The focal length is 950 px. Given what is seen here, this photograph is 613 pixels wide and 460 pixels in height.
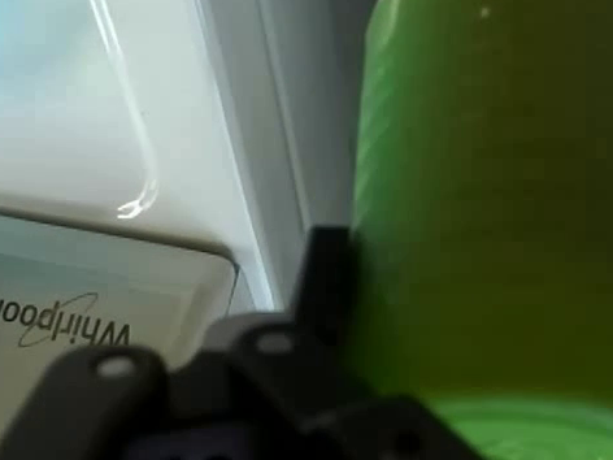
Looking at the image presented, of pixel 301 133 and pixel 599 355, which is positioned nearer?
pixel 599 355

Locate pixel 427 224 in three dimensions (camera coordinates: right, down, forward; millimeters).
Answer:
(18, -1, 142)

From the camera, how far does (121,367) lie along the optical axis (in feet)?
0.374

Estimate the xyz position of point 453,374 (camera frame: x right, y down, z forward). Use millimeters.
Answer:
(21, 20, 133)

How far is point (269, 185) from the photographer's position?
37.4 centimetres

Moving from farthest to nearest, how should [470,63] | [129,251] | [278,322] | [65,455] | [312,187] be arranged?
[312,187]
[129,251]
[470,63]
[278,322]
[65,455]

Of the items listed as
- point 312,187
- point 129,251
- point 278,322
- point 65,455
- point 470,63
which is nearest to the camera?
point 65,455

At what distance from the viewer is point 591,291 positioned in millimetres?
131

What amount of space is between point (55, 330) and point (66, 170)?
0.063 meters

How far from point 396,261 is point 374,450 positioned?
5.4cm

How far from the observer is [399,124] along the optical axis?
155 mm

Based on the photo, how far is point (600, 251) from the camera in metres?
0.133

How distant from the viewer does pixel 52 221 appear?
16.18 inches

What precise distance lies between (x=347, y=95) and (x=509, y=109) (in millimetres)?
295

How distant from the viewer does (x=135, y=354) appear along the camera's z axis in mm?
118

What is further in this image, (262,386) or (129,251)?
(129,251)

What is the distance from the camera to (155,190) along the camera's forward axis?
14.75 inches

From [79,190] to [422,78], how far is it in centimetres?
26.4

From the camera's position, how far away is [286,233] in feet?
1.313

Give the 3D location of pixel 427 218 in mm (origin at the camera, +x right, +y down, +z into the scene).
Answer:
(18, -2, 142)

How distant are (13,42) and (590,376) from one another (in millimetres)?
273

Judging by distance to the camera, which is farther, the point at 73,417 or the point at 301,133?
the point at 301,133

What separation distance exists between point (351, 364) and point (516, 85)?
49 millimetres
